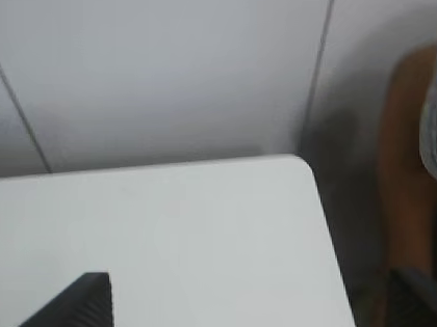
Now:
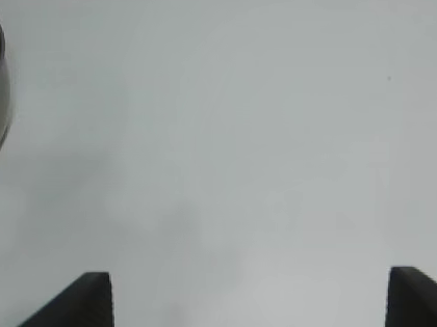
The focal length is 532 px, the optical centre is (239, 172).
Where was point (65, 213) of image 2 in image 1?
out of view
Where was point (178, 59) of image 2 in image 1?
hidden
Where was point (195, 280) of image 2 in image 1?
out of view
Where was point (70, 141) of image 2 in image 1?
out of view
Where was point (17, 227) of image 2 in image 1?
out of view
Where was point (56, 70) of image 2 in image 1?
out of view
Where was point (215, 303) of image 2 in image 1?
out of view
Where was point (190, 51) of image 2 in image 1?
hidden
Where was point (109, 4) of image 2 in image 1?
out of view
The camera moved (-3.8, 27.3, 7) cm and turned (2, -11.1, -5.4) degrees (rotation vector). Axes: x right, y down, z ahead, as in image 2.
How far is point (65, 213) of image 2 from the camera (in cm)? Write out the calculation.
In image 1: out of view, so can't triangulate
Estimated depth ≈ 38.4 cm
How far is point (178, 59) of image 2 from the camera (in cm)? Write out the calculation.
In image 1: hidden, so can't triangulate
Estimated depth ≈ 50.9 cm
